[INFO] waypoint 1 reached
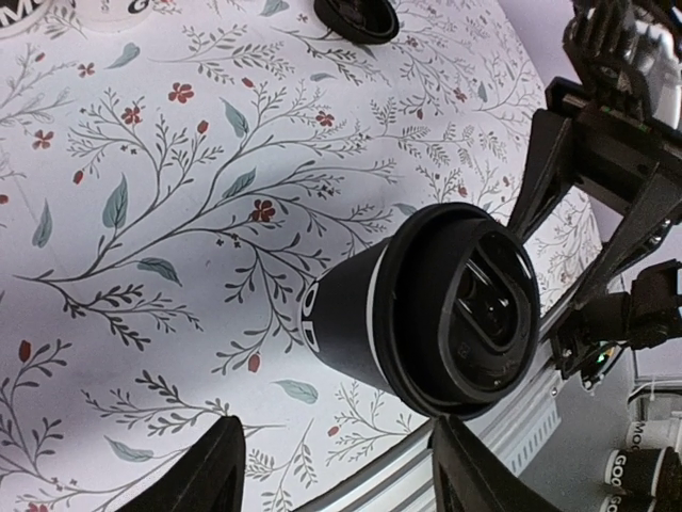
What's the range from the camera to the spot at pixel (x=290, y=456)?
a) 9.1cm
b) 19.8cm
b

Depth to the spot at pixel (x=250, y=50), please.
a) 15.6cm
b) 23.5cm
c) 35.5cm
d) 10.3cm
b

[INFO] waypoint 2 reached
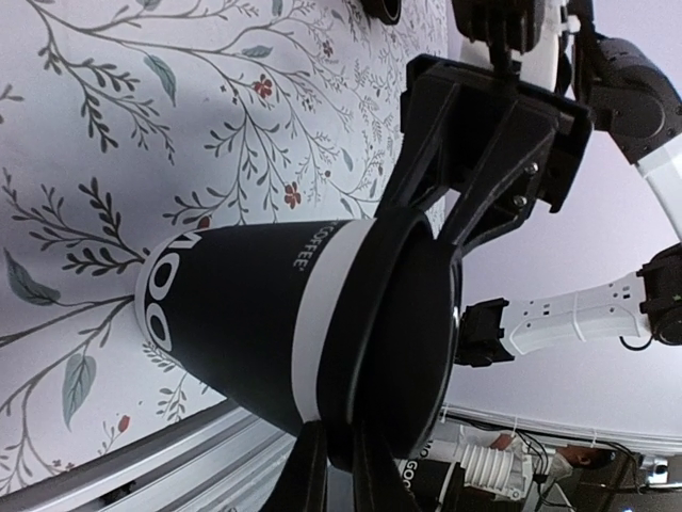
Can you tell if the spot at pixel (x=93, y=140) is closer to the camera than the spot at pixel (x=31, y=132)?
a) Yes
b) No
b

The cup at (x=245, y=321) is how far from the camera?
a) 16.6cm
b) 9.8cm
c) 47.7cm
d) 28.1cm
b

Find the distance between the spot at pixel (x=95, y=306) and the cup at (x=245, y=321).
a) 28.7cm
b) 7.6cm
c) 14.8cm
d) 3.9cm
b

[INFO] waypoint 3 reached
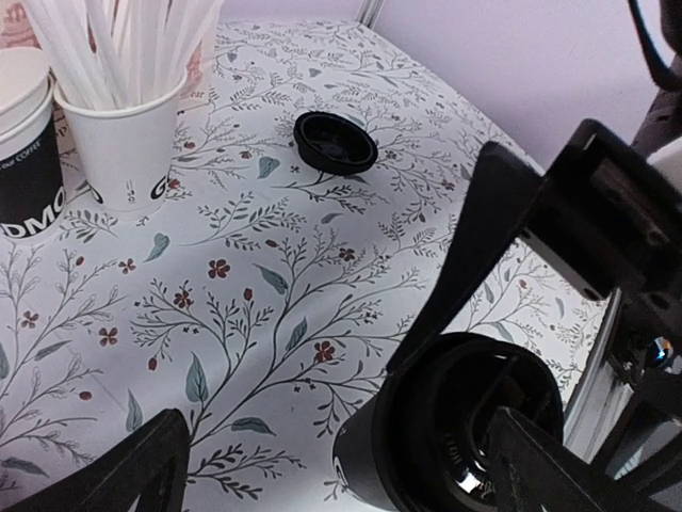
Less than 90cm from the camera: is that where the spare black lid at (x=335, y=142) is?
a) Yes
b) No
a

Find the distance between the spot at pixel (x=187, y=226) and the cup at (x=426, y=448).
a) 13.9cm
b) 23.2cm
b

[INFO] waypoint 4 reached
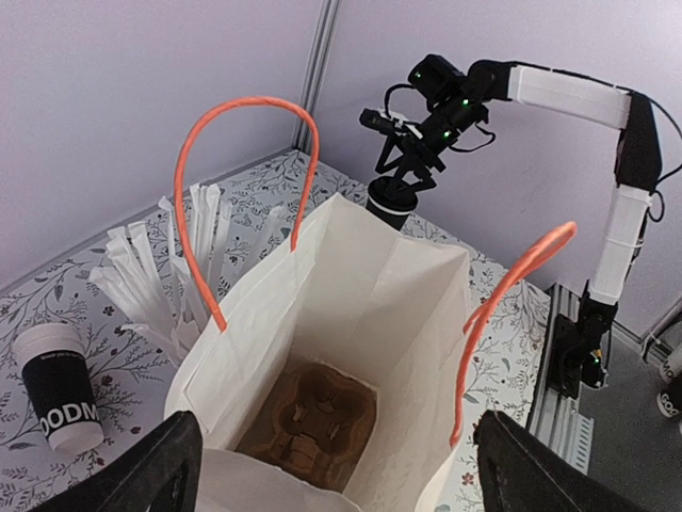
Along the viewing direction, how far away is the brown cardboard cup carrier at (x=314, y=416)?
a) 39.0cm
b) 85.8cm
a

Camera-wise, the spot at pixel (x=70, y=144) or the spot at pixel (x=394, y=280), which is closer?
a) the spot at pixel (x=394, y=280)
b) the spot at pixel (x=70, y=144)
a

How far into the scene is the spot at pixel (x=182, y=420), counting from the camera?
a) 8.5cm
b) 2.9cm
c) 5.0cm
a

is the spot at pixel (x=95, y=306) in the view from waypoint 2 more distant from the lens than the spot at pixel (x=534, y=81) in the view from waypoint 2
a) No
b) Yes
a

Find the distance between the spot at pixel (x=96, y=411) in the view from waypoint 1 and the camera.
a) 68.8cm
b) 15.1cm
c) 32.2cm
b

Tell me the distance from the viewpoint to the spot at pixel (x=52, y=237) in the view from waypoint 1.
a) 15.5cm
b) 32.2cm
a

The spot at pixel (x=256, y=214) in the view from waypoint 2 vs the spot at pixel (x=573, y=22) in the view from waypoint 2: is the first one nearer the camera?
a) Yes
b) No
b

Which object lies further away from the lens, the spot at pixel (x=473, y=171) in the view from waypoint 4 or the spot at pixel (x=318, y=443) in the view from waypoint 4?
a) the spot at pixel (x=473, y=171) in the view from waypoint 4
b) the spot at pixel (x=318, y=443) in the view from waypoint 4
a

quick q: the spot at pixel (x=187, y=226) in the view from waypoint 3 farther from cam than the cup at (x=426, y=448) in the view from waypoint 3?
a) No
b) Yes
b

